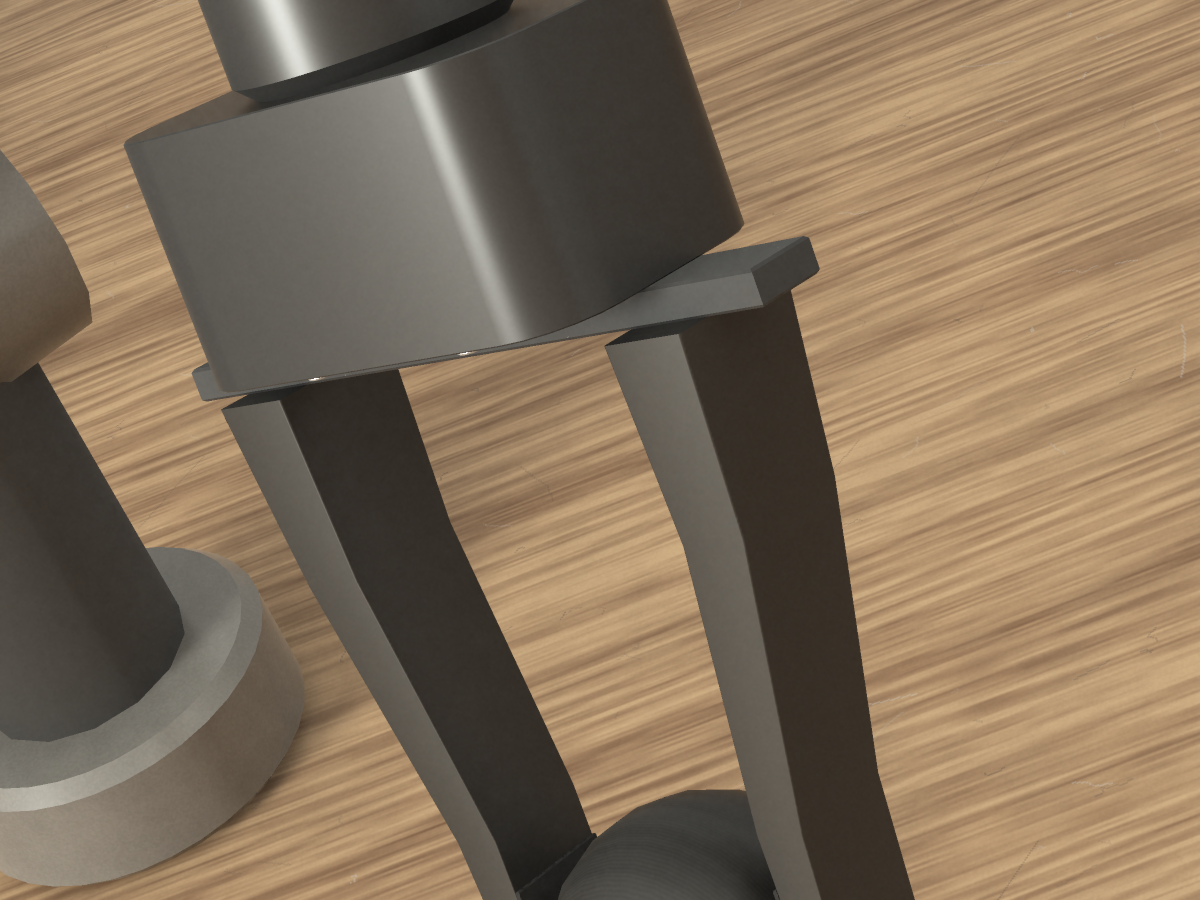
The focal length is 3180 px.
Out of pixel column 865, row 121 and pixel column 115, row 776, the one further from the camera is pixel column 865, row 121.
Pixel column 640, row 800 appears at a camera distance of 743 mm.
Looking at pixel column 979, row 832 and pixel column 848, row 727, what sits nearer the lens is pixel column 848, row 727.
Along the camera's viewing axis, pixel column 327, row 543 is 531 mm out.
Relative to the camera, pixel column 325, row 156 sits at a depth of 474 mm.
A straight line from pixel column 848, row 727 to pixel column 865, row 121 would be 461 mm long.
